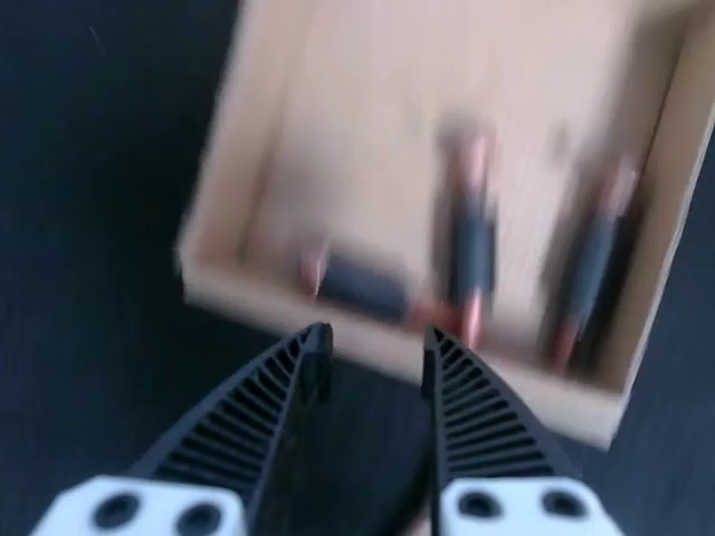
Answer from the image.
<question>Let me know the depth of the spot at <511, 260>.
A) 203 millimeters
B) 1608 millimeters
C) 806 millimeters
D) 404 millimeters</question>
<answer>A</answer>
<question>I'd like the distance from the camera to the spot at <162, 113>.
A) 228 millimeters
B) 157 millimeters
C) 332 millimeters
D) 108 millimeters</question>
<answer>A</answer>
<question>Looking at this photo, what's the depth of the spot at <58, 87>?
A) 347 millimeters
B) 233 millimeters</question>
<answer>B</answer>
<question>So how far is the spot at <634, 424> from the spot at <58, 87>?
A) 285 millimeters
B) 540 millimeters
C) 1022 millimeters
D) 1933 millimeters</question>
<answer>A</answer>
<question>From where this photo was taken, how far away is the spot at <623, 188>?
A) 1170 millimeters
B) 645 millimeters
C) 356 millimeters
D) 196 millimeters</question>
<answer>D</answer>
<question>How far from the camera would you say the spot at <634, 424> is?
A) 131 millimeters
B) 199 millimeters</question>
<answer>B</answer>
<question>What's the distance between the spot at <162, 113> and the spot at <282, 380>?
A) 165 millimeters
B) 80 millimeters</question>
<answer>A</answer>
